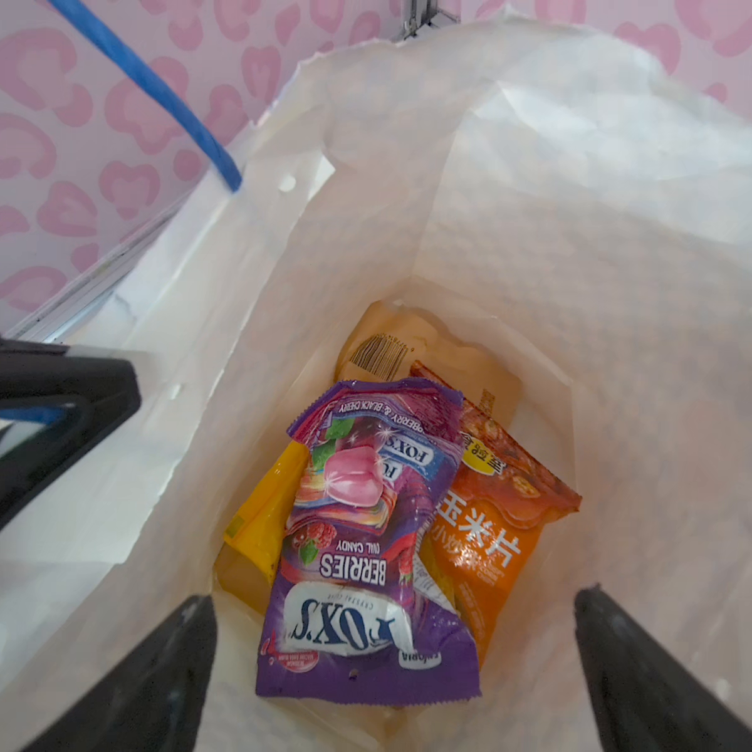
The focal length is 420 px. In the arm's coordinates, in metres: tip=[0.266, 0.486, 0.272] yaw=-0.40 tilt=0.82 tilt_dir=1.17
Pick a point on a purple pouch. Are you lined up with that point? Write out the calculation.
Purple pouch: at (366, 638)
Spot straight below the gripper: (391, 580)
Error right in the picture ≈ -0.013 m
Error up in the picture ≈ -0.026 m
Picture right, in the arm's axes = (cos(yaw), sin(yaw)) = (cos(-0.40), sin(-0.40)) = (0.921, -0.389)
Picture up, in the arm's axes = (-sin(yaw), cos(yaw)) = (0.389, 0.921)
Move = error right * picture right + error up * picture up = -0.013 * (0.921, -0.389) + (-0.026) * (0.389, 0.921) = (-0.022, -0.019) m
Goal = tip + move = (0.266, 0.486) + (-0.022, -0.019) = (0.244, 0.467) m
Distance to move = sqrt((-0.022)^2 + (-0.019)^2) = 0.029 m
Lined up (within 0.02 m)? 0.029 >= 0.02, so no
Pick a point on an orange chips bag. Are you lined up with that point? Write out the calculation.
Orange chips bag: at (499, 505)
Spot straight below the gripper: (391, 580)
Error right in the picture ≈ 0.063 m
Error up in the picture ≈ 0.034 m
Picture right, in the arm's axes = (cos(yaw), sin(yaw)) = (cos(-0.40), sin(-0.40)) = (0.921, -0.389)
Picture up, in the arm's axes = (-sin(yaw), cos(yaw)) = (0.389, 0.921)
Move = error right * picture right + error up * picture up = 0.063 * (0.921, -0.389) + 0.034 * (0.389, 0.921) = (0.071, 0.007) m
Goal = tip + move = (0.266, 0.486) + (0.071, 0.007) = (0.337, 0.493) m
Distance to move = sqrt(0.071^2 + 0.007^2) = 0.071 m
Lined up (within 0.02 m)? 0.071 >= 0.02, so no
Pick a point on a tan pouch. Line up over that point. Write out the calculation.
Tan pouch: at (395, 338)
Spot straight below the gripper: (391, 580)
Error right in the picture ≈ 0.003 m
Error up in the picture ≈ 0.159 m
Picture right, in the arm's axes = (cos(yaw), sin(yaw)) = (cos(-0.40), sin(-0.40)) = (0.921, -0.389)
Picture up, in the arm's axes = (-sin(yaw), cos(yaw)) = (0.389, 0.921)
Move = error right * picture right + error up * picture up = 0.003 * (0.921, -0.389) + 0.159 * (0.389, 0.921) = (0.065, 0.145) m
Goal = tip + move = (0.266, 0.486) + (0.065, 0.145) = (0.331, 0.631) m
Distance to move = sqrt(0.065^2 + 0.145^2) = 0.159 m
Lined up before the move (within 0.02 m)? 0.159 >= 0.02, so no
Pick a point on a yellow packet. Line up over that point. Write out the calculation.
Yellow packet: at (253, 536)
Spot straight below the gripper: (391, 580)
Error right in the picture ≈ -0.087 m
Error up in the picture ≈ 0.020 m
Picture right, in the arm's axes = (cos(yaw), sin(yaw)) = (cos(-0.40), sin(-0.40)) = (0.921, -0.389)
Picture up, in the arm's axes = (-sin(yaw), cos(yaw)) = (0.389, 0.921)
Move = error right * picture right + error up * picture up = -0.087 * (0.921, -0.389) + 0.020 * (0.389, 0.921) = (-0.072, 0.052) m
Goal = tip + move = (0.266, 0.486) + (-0.072, 0.052) = (0.194, 0.538) m
Distance to move = sqrt((-0.072)^2 + 0.052^2) = 0.089 m
Lined up before the move (within 0.02 m)? 0.089 >= 0.02, so no
